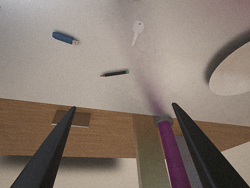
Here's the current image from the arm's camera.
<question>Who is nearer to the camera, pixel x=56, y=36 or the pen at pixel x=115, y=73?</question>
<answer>Pixel x=56, y=36</answer>
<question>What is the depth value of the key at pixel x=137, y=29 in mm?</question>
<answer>~256 mm</answer>
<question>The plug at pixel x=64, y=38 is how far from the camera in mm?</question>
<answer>~256 mm</answer>
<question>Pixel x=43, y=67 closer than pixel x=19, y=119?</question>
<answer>Yes</answer>
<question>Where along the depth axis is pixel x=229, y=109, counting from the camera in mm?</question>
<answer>~517 mm</answer>
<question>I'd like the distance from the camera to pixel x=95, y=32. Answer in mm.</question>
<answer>~260 mm</answer>
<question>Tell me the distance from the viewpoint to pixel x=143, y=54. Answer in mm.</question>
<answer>~304 mm</answer>
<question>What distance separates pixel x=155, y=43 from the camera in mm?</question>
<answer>~285 mm</answer>
